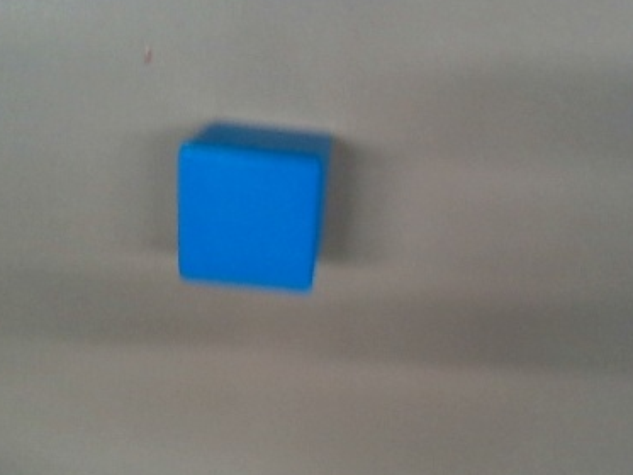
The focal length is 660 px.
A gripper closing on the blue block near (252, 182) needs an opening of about 0.050 m.
